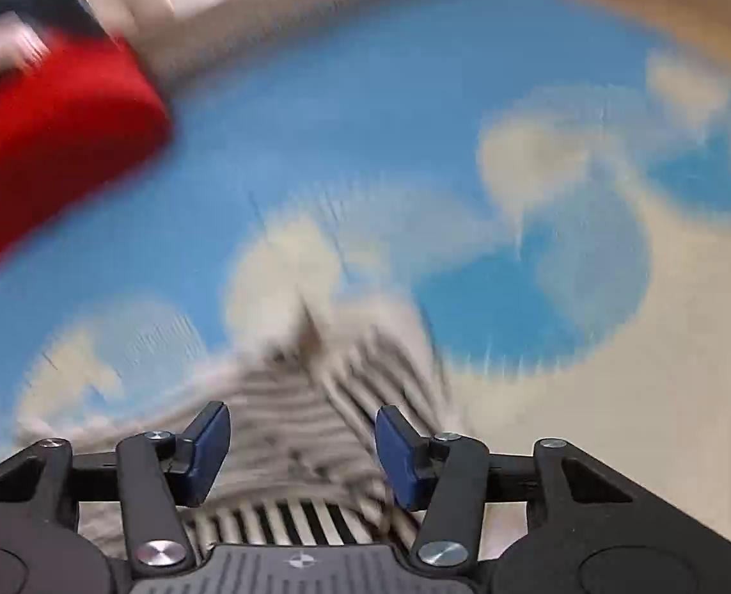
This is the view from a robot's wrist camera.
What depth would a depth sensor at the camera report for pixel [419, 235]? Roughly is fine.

48 cm

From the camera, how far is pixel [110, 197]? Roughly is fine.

72 cm

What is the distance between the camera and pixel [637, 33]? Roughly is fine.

64 cm

